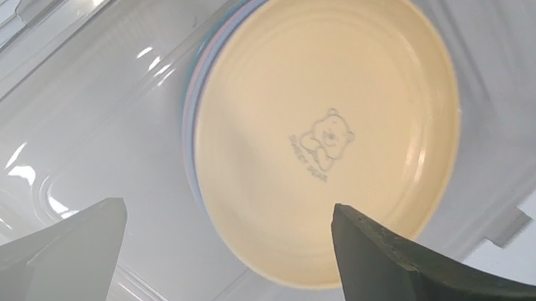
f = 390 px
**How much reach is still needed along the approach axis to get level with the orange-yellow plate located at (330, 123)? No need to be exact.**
approximately 4 in

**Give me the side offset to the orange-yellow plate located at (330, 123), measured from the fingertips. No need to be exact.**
right 3 in

